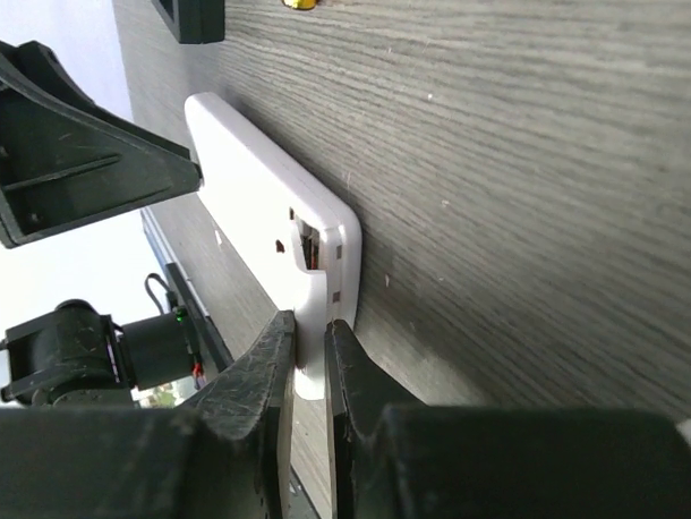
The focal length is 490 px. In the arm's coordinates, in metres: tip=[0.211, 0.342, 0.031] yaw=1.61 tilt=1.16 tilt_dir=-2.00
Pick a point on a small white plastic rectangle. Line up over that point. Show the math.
Small white plastic rectangle: at (259, 186)
Spot straight below the gripper: (366, 314)
Gap right in the picture ~ -0.046 m
Gap up in the picture ~ 0.033 m
Picture right, in the arm's axes = (cos(yaw), sin(yaw)) = (cos(1.61), sin(1.61)) = (-0.039, 0.999)
Picture up, in the arm's axes = (-sin(yaw), cos(yaw)) = (-0.999, -0.039)
Move = gap right * picture right + gap up * picture up = -0.046 * (-0.039, 0.999) + 0.033 * (-0.999, -0.039) = (-0.031, -0.047) m
Goal = tip + move = (0.211, 0.342) + (-0.031, -0.047) = (0.180, 0.295) m
Length of the move = sqrt((-0.031)**2 + (-0.047)**2) = 0.056 m
Lined up before moving (within 0.02 m)? 0.056 >= 0.02, so no
